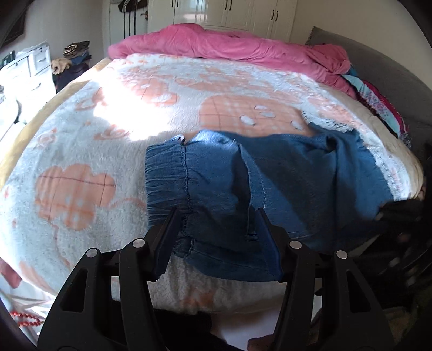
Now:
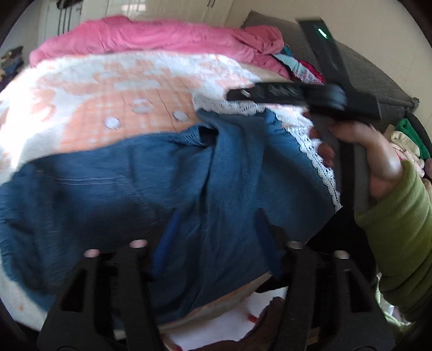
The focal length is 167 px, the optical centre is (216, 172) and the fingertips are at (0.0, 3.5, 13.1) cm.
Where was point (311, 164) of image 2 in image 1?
[383, 176]
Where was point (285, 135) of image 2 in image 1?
[366, 152]
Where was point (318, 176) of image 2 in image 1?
[386, 187]
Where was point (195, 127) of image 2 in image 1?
[323, 135]
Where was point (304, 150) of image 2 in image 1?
[378, 165]
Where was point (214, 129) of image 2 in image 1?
[333, 139]
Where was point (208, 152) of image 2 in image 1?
[333, 155]
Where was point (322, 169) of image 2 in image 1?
[390, 181]
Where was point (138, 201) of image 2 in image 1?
[301, 180]
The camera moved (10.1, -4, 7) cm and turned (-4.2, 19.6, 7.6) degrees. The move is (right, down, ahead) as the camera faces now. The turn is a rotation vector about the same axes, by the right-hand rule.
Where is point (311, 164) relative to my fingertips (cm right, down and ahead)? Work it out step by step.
Match in image 1: (383, 176)
Lens distortion: too large to triangulate
Depth ≈ 27.2 cm
Right of the camera ≈ 17.7 cm
Down from the camera ≈ -1.5 cm
Offset = (right, down, depth) − fingertips = (17.7, -1.5, 27.2) − (0.0, 3.5, 13.1) = (17.7, -5.0, 14.1) cm
Is that point where the fingertips would close? no
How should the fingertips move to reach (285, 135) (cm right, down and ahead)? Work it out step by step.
Match in image 1: (366, 152)
Lens distortion: too large to triangulate
Depth ≈ 29.6 cm
Right of the camera ≈ 13.3 cm
Down from the camera ≈ -7.0 cm
Offset = (right, down, depth) − fingertips = (13.3, -7.0, 29.6) − (0.0, 3.5, 13.1) = (13.3, -10.5, 16.5) cm
Is that point where the fingertips would close? no
